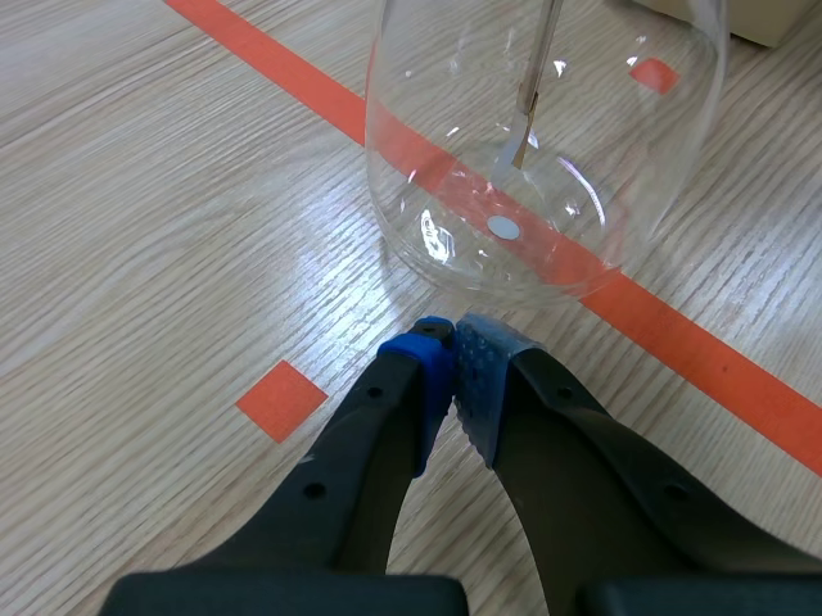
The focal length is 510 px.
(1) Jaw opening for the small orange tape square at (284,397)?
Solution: 1.9 cm
